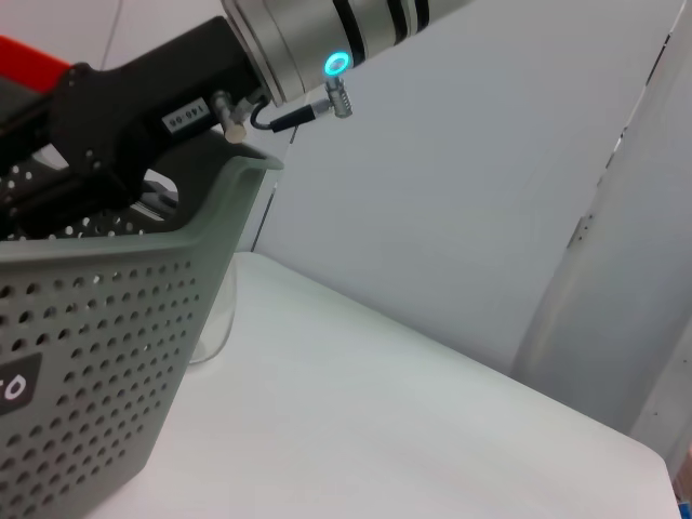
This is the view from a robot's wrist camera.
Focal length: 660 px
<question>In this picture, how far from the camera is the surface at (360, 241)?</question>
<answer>Roughly 90.1 cm.</answer>
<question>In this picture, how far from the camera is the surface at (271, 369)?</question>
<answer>Roughly 57.4 cm.</answer>
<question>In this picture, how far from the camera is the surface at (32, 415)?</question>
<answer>Roughly 24.2 cm.</answer>
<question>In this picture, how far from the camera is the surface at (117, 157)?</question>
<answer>Roughly 29.1 cm.</answer>
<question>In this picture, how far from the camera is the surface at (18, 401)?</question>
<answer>Roughly 23.2 cm.</answer>
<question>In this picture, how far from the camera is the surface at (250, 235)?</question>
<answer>Roughly 92.5 cm.</answer>
